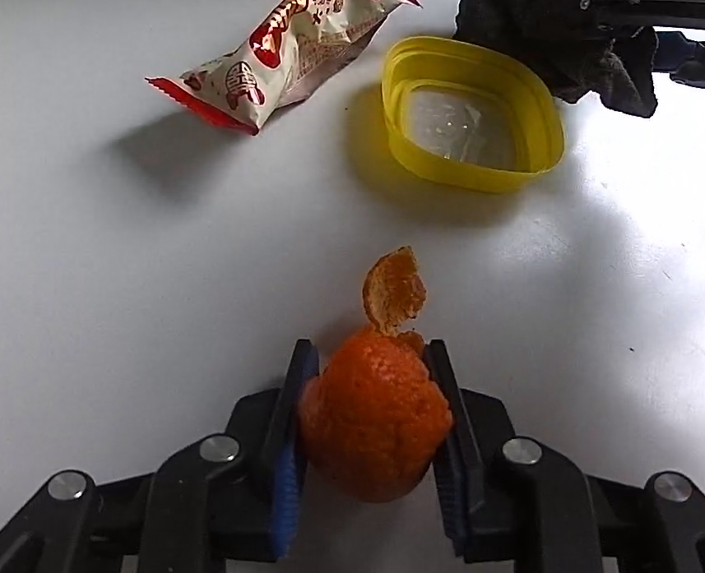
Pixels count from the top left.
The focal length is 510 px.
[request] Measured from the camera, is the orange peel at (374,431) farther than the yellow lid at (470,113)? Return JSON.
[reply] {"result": false}
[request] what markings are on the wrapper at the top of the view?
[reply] It has red printed designs on a cream background, with a red edge at the end.
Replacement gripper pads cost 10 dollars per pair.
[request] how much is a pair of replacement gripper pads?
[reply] A pair costs 10 dollars.
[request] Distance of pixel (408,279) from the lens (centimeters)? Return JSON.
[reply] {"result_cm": 13.3}
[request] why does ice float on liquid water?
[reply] Ice is less dense than liquid water because water expands when it freezes.
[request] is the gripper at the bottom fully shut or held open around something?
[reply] It's held partly open, with its jaws around an orange fruit.
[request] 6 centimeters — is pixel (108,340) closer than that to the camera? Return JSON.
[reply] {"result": false}
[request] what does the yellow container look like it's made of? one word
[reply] Plastic
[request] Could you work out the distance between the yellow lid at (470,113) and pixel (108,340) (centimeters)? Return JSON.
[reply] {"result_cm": 16.1}
